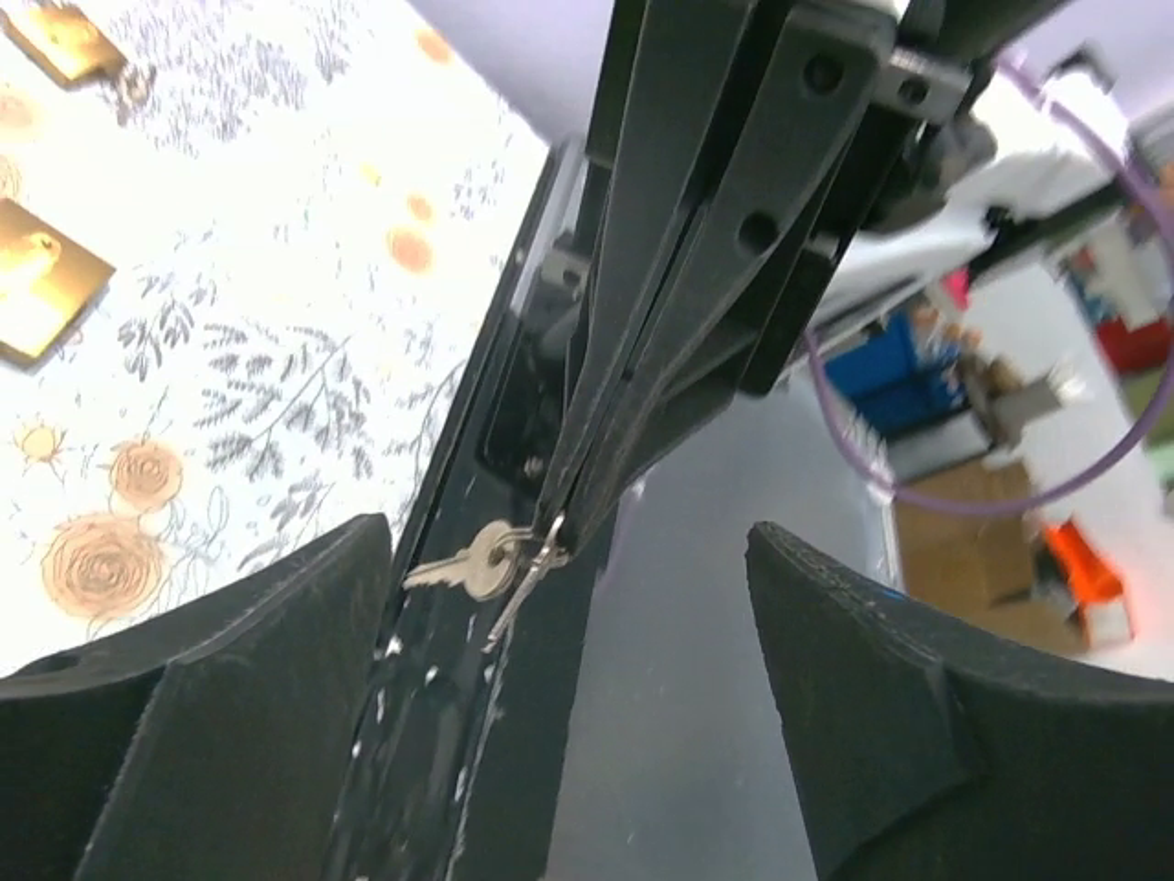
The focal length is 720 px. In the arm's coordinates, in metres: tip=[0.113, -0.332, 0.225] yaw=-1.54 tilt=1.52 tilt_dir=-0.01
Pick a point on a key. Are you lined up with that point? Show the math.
Key: at (483, 568)
Spot straight below the gripper: (192, 722)
Error right in the picture ≈ 0.004 m
Error up in the picture ≈ 0.006 m
Picture right, in the arm's axes = (cos(yaw), sin(yaw)) = (cos(-1.54), sin(-1.54)) = (0.031, -1.000)
Picture up, in the arm's axes = (-sin(yaw), cos(yaw)) = (1.000, 0.031)
Move = error right * picture right + error up * picture up = 0.004 * (0.031, -1.000) + 0.006 * (1.000, 0.031) = (0.006, -0.004) m
Target = tip + move = (0.113, -0.332) + (0.006, -0.004) = (0.119, -0.336) m
Distance to move = sqrt(0.006^2 + (-0.004)^2) = 0.007 m
Lined up (within 0.02 m)? 0.007 < 0.02, so yes
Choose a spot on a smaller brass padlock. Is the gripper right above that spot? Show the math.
Smaller brass padlock: at (59, 37)
Spot straight below the gripper: (192, 722)
Error right in the picture ≈ -0.155 m
Error up in the picture ≈ 0.269 m
Picture right, in the arm's axes = (cos(yaw), sin(yaw)) = (cos(-1.54), sin(-1.54)) = (0.031, -1.000)
Picture up, in the arm's axes = (-sin(yaw), cos(yaw)) = (1.000, 0.031)
Move = error right * picture right + error up * picture up = -0.155 * (0.031, -1.000) + 0.269 * (1.000, 0.031) = (0.264, 0.163) m
Target = tip + move = (0.113, -0.332) + (0.264, 0.163) = (0.377, -0.169) m
Distance to move = sqrt(0.264^2 + 0.163^2) = 0.310 m
Lined up (within 0.02 m)? 0.310 >= 0.02, so no
